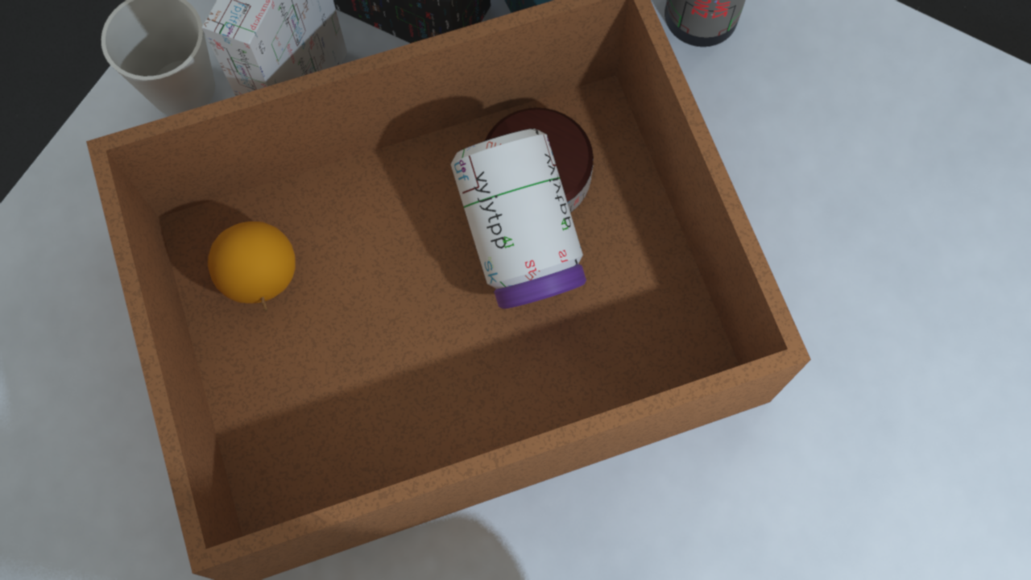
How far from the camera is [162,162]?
78.3cm

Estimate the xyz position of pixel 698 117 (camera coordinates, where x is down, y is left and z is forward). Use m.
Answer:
(-0.117, -0.125, 0.753)

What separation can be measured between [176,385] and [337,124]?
0.225 meters

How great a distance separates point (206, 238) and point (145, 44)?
16.2 centimetres

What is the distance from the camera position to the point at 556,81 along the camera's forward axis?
87.1 cm

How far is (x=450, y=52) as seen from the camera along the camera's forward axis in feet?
2.554

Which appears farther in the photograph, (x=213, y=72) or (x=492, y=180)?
(x=213, y=72)

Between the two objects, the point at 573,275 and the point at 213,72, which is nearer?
the point at 573,275

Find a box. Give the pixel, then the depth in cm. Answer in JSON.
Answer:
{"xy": [273, 40], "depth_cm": 75.6}

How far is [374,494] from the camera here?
2.202 feet

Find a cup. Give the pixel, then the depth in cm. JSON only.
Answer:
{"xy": [159, 51], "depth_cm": 88.2}

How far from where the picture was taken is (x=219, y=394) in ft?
2.660

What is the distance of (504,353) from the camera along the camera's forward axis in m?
0.821

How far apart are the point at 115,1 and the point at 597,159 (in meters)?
1.192

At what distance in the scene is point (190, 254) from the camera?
33.31 inches

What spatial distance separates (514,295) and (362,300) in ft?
0.439

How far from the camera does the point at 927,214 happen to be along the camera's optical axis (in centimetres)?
85.9

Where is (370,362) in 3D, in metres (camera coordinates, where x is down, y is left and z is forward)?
(0.053, 0.107, 0.819)

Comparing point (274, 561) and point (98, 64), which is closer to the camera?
point (274, 561)
